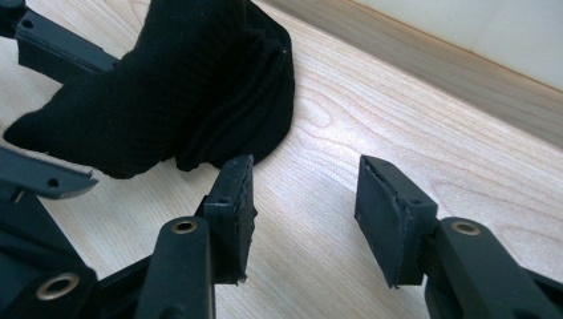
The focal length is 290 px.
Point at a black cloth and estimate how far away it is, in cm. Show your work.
Location: (190, 103)
Opposite edges: (52, 100), (293, 69)
Apparent size = √((293 - 52)² + (100 - 69)²) = 243 px
True size ≈ 10.4 cm
Distance from the camera = focal length × true size / apparent size = 290 × 10.4 / 243 = 12.4 cm
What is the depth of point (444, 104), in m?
0.14
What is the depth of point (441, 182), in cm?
12.5
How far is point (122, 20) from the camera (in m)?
0.20
